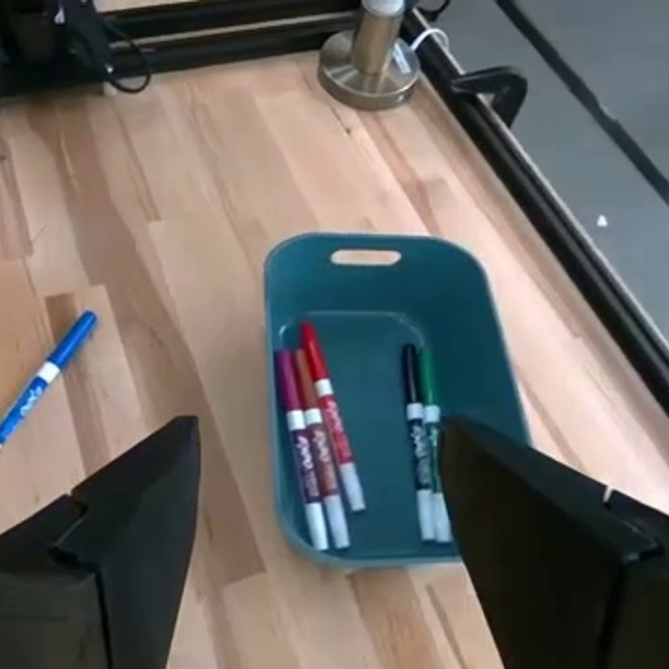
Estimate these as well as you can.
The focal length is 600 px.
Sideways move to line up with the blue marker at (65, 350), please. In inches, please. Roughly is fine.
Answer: 6 left
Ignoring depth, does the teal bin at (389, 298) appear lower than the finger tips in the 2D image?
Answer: no
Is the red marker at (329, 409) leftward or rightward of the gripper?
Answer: right
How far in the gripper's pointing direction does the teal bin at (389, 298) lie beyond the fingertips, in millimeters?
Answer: 326
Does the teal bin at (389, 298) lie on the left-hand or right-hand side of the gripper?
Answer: right
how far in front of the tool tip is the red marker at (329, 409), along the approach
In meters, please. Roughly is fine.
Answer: 0.27
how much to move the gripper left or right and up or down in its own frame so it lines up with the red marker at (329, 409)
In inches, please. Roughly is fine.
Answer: 1 right; 5 down
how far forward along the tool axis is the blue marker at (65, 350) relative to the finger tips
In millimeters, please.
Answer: 282
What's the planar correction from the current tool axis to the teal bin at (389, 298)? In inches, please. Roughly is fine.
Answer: 3 right; 3 down
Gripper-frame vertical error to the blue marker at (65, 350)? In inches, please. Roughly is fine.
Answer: 4 down
